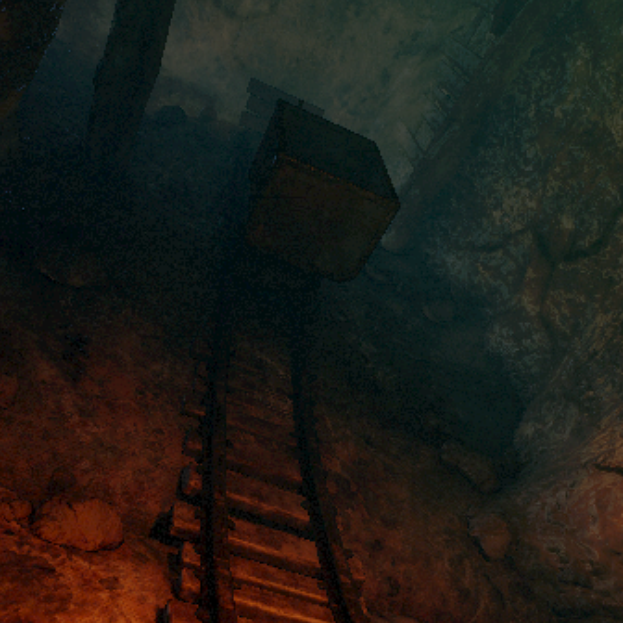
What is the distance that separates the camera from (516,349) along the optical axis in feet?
22.8

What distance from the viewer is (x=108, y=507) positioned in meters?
2.78

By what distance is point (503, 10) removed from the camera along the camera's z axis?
26.2ft

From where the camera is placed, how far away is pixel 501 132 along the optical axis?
343 inches

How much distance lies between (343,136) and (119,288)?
2611 mm

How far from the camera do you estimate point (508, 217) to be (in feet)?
26.5

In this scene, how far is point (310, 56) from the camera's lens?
11.0 m

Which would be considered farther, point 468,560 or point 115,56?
point 115,56

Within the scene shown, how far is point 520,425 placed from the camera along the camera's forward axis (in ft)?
20.4

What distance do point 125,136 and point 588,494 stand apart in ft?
18.2

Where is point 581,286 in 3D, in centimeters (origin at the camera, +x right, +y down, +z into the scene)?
(254, -17, 636)

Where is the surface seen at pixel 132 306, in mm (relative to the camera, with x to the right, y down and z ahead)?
(-1490, -29, 4788)

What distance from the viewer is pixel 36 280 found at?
4.52m

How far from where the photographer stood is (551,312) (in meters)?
6.66

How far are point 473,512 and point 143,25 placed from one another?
533 centimetres

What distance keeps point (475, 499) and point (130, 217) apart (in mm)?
4055

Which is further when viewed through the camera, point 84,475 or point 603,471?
point 603,471

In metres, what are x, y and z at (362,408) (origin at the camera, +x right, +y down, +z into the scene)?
(0.41, 0.87, 5.22)

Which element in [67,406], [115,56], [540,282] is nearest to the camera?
[67,406]

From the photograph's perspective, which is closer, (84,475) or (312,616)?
(312,616)

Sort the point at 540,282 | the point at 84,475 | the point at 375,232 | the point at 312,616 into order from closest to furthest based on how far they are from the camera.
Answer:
the point at 312,616 < the point at 84,475 < the point at 375,232 < the point at 540,282

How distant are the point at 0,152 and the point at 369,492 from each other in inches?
182

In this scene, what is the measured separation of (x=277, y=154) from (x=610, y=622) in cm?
399
